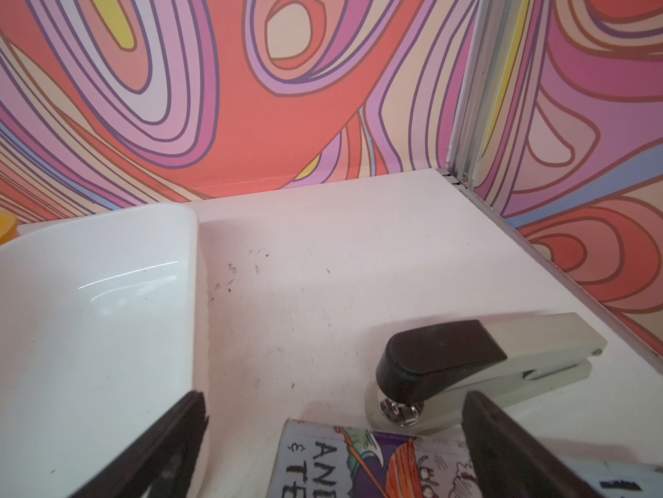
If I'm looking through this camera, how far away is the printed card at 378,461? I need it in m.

Roughly 0.142 m.

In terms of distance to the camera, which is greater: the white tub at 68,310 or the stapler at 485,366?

The white tub is deeper.

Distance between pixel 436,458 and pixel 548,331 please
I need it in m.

Straight line: 0.098 m.

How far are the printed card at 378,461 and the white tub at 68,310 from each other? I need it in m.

Around 0.286 m.

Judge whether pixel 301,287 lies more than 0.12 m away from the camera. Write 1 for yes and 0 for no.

1

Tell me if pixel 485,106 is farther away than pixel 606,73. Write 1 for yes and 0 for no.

1

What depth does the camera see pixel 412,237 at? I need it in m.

It's about 0.315 m away.

